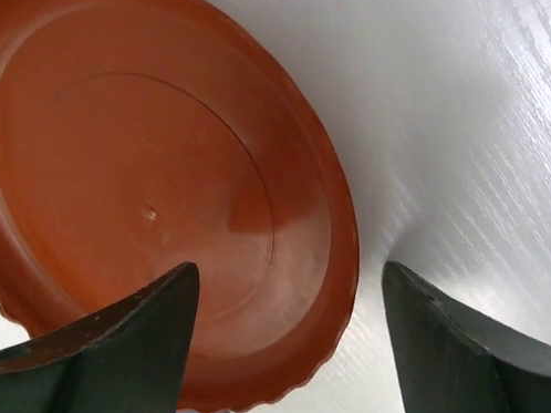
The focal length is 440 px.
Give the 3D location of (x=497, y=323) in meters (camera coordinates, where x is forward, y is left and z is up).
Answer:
(0.090, -0.048, -0.025)

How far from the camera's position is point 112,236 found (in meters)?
0.182

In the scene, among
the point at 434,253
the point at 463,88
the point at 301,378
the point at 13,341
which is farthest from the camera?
the point at 13,341

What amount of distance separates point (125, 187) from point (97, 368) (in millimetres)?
104

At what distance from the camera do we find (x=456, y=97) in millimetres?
121

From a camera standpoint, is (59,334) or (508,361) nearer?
(508,361)

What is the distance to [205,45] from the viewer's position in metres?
0.137

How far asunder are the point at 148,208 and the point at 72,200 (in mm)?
36

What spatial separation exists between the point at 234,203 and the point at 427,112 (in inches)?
2.82

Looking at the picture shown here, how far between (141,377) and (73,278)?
0.122 metres

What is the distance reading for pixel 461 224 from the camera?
0.135 meters

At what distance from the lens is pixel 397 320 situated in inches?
5.07

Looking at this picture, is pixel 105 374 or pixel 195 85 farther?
pixel 195 85

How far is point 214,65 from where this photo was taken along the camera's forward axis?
0.138m

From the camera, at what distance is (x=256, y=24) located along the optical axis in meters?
0.132

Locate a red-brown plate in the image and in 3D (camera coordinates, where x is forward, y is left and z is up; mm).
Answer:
(135, 162), at (163, 51, 16)

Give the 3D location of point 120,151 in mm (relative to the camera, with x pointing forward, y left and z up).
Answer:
(164, 57, 20)

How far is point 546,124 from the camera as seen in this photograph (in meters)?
0.115

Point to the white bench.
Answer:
[522, 106]
